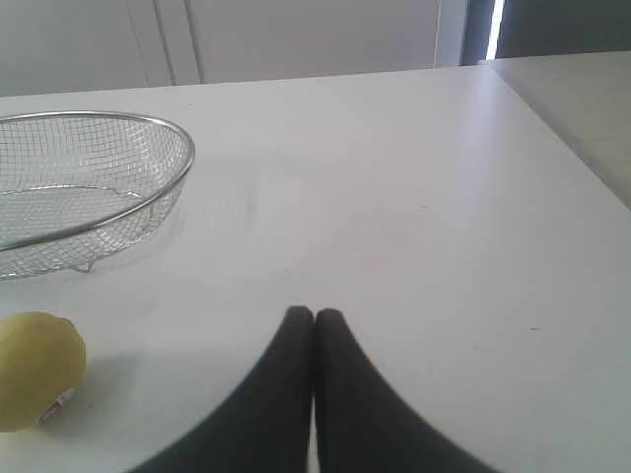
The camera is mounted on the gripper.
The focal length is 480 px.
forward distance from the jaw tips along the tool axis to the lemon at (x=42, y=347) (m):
0.125
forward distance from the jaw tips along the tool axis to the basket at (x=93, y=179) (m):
0.367
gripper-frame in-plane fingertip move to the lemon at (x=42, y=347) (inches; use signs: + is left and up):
[+5.8, -3.4]
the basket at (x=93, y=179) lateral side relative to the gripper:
left
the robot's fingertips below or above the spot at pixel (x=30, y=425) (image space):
above
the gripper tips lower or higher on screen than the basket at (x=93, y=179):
lower
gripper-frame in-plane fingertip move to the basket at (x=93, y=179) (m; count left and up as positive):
[+0.215, -0.062]
